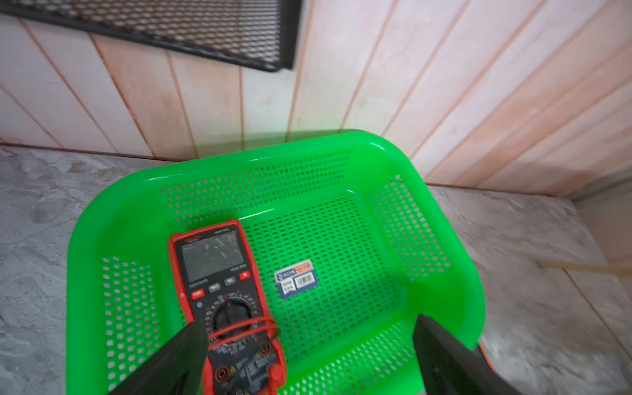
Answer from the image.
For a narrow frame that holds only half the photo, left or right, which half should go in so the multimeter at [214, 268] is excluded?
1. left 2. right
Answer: 2.
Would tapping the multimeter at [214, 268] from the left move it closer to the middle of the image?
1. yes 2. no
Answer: 1.
